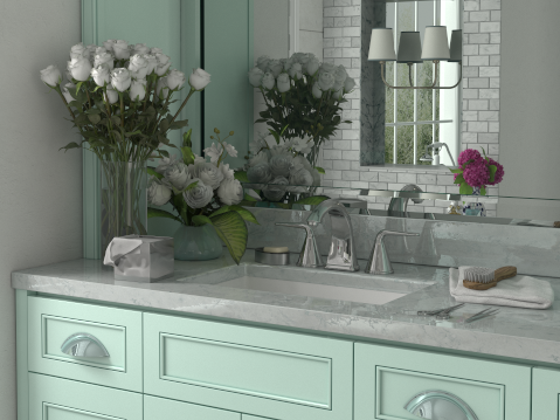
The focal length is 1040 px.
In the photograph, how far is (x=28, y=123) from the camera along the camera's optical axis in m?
2.88

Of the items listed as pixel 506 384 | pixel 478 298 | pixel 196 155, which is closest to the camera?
pixel 506 384

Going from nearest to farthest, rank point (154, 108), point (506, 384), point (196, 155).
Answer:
point (506, 384) < point (154, 108) < point (196, 155)

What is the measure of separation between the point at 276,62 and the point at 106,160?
64 centimetres

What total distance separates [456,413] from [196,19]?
1.66m

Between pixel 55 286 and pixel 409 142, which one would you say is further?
pixel 409 142

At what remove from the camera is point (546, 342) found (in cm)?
210

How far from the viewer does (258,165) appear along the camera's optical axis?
3273 millimetres

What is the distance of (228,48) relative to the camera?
3.29 metres

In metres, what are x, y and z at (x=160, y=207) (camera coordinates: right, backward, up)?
(-0.38, -3.33, 0.01)

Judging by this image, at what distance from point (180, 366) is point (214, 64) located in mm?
1120

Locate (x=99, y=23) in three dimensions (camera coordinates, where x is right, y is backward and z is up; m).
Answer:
(-0.53, -3.02, 0.55)

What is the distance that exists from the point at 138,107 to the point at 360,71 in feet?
2.25

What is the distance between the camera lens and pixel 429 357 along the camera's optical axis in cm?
224

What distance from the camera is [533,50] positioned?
279 cm

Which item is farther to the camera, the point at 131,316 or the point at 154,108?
the point at 154,108

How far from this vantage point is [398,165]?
3027 millimetres

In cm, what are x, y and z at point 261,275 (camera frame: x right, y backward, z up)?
(-5, -302, -19)

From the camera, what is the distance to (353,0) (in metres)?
3.05

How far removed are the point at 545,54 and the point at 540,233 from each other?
48cm

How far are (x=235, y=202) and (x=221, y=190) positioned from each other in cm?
7

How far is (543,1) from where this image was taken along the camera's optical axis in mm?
2761

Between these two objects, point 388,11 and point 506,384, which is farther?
point 388,11
